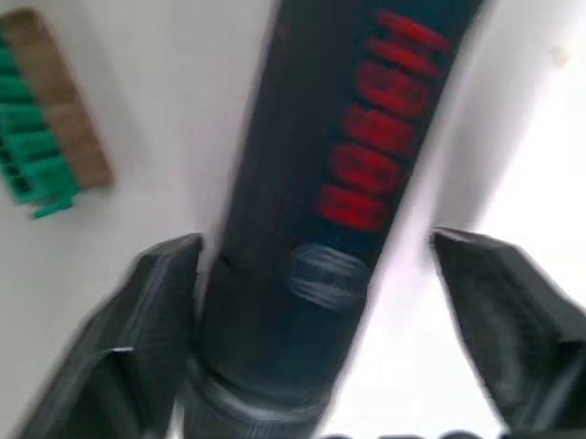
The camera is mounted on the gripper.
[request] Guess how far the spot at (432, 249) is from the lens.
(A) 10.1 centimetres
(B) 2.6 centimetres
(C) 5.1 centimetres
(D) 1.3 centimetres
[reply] (A) 10.1 centimetres
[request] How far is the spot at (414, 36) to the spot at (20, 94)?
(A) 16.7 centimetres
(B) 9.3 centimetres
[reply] (B) 9.3 centimetres
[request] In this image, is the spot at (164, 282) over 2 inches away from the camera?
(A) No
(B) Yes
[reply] (B) Yes
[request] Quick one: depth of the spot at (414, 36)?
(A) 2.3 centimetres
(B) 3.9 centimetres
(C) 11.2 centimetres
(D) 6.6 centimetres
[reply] (D) 6.6 centimetres
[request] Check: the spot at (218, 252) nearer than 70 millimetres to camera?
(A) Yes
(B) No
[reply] (B) No
